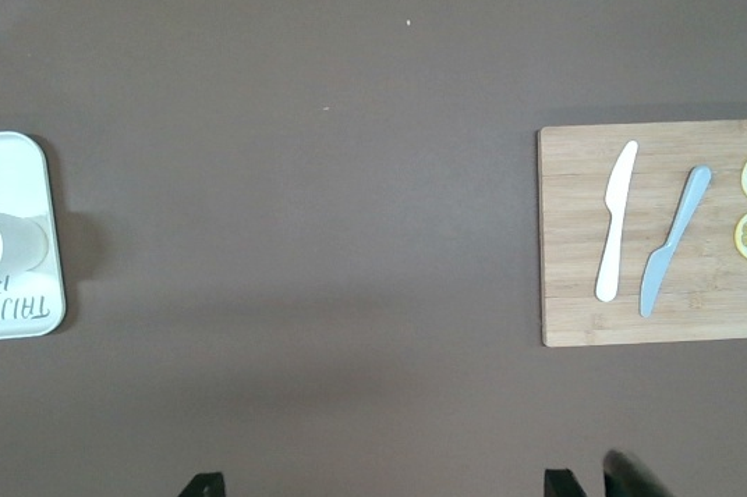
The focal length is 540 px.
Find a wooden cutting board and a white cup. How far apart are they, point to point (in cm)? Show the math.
Wooden cutting board: pixel (715, 297), depth ≈ 59.1 cm
White cup: pixel (9, 245), depth ≈ 52.0 cm
Offset across the image ≈ 72.8 cm
Depth offset = 59.1 − 52.0 = 7.1 cm
Distance = √(offset across the image² + depth offset²) = √(72.8² + 7.1²) = 73.1 cm
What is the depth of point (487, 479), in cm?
61.4
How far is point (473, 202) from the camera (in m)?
0.591
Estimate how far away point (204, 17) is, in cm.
57.1
